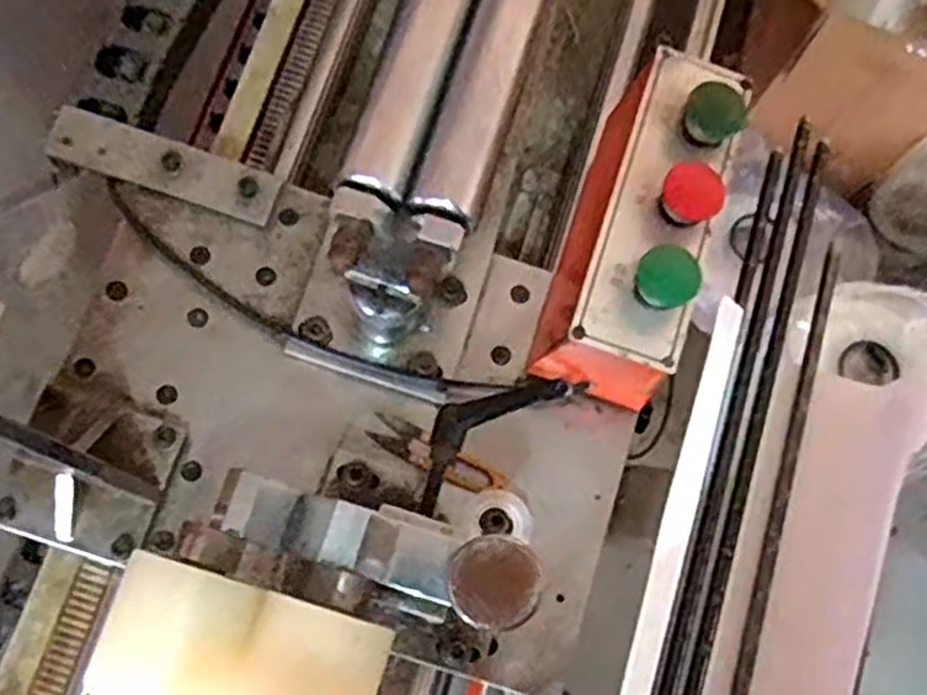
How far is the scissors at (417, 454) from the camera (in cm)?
58.6
